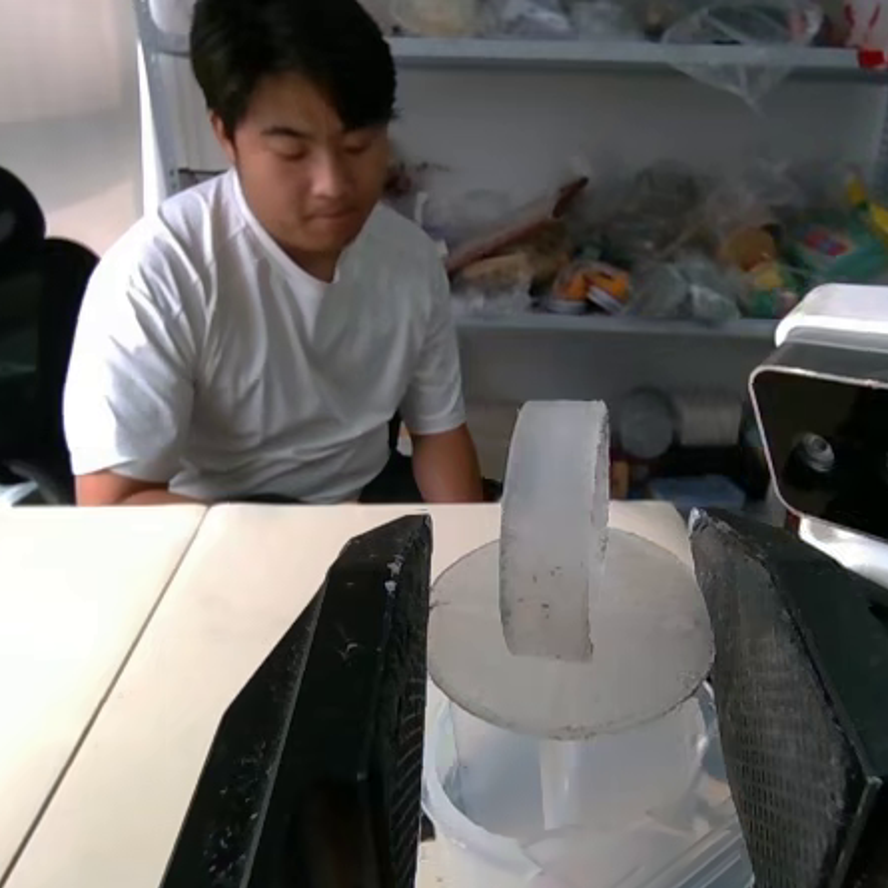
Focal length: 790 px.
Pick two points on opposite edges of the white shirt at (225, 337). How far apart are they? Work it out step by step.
Physical size ≈ 48.9 cm
Endpoints: (83, 309), (460, 384)
Size in pixels = sqrt((460 - 83)^2 + (384 - 309)^2) = 384 px
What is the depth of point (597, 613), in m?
0.101
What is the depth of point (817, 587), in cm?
7.5
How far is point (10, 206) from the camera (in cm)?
116.4
